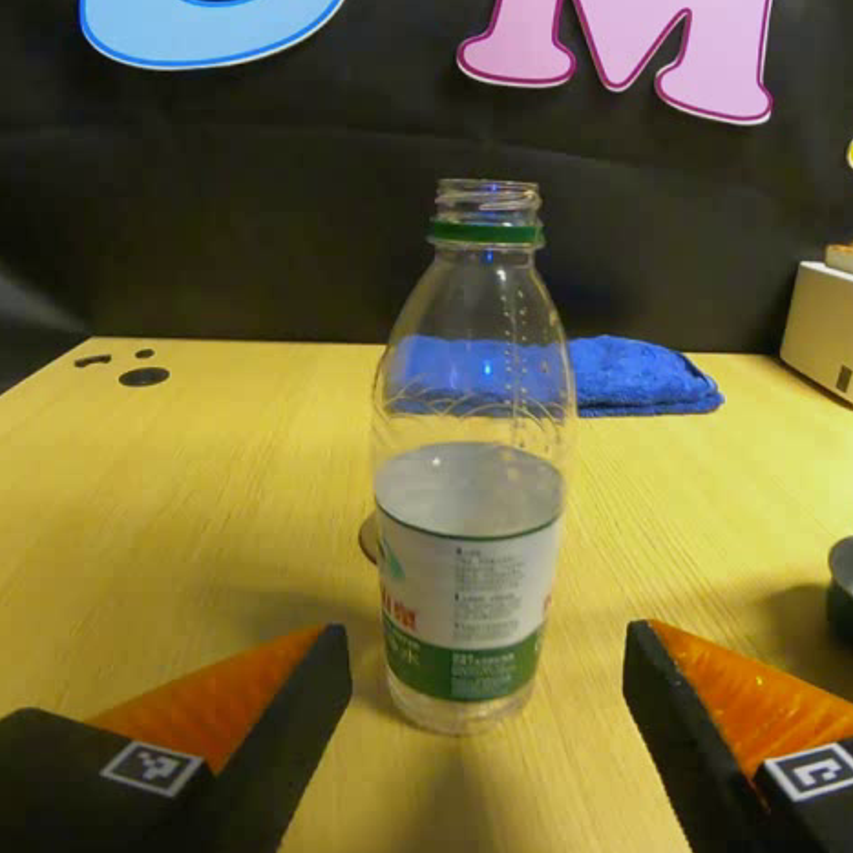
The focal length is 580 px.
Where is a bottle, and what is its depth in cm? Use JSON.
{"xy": [472, 388], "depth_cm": 14.8}
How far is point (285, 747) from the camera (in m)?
0.09
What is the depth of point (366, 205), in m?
0.54
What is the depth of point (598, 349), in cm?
60.9
